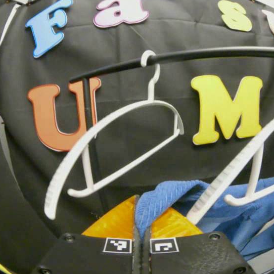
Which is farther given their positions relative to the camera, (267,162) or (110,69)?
(267,162)

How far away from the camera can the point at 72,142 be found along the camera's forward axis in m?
0.53

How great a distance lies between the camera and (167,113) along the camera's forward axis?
0.53 metres

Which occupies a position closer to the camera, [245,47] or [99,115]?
[245,47]

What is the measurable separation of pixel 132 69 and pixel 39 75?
364mm

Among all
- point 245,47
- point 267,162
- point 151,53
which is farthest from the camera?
point 267,162

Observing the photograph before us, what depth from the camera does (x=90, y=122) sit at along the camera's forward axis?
12.75 inches

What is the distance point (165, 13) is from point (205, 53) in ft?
1.69

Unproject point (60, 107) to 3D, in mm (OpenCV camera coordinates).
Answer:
(-274, -115, 509)

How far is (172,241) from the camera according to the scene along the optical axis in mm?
64

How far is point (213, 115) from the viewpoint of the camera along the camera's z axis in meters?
0.53

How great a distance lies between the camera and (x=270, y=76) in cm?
46.2

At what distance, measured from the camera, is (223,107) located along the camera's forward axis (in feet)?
1.69

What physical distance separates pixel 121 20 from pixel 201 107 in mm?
485

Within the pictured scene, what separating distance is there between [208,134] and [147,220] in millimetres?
529

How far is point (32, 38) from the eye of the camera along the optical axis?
1.443 ft

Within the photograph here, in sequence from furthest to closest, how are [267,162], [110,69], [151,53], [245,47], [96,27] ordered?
[267,162] → [96,27] → [110,69] → [151,53] → [245,47]

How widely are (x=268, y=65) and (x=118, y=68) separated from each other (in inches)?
27.07

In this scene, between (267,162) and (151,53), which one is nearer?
(151,53)

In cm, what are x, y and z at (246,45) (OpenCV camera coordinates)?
(47.5, -44.3, 44.9)

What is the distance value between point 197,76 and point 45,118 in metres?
0.58

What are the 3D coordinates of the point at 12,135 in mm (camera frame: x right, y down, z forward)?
(-514, 3, 506)

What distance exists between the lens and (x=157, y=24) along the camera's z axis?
44.8cm
